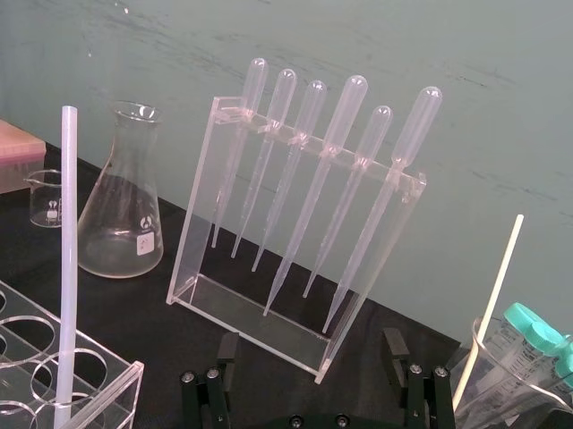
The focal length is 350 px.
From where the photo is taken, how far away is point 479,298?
645 millimetres

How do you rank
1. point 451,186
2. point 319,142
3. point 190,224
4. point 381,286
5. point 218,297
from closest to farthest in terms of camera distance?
1. point 319,142
2. point 190,224
3. point 218,297
4. point 451,186
5. point 381,286

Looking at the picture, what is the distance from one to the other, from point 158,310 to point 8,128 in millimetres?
292

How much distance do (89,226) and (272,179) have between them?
417 millimetres

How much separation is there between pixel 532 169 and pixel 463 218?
5.01 inches

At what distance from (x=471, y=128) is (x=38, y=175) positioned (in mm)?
598

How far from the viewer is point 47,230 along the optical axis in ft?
1.162

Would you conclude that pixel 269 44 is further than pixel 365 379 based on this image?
Yes

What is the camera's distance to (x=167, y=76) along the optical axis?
0.722 metres

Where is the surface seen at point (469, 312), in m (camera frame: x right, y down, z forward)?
(0.337, 0.174, 0.658)

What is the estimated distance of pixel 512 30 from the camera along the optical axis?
0.510m

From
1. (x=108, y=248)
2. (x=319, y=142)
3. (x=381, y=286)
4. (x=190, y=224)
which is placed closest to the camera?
(x=319, y=142)

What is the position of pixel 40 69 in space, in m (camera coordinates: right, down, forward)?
(-0.591, -0.359, 0.828)

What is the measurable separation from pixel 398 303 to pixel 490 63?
449mm

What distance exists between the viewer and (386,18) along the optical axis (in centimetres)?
56.0

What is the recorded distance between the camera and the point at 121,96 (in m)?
0.775

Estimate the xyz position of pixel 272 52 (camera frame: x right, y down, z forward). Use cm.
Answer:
(-3.2, -30.5, 63.6)

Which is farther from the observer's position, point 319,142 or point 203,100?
point 203,100

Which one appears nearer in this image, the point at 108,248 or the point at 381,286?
the point at 108,248

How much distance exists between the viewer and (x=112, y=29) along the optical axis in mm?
730

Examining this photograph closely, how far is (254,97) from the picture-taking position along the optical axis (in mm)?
251

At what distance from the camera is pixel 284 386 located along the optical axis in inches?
11.12

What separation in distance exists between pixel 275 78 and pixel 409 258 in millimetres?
422
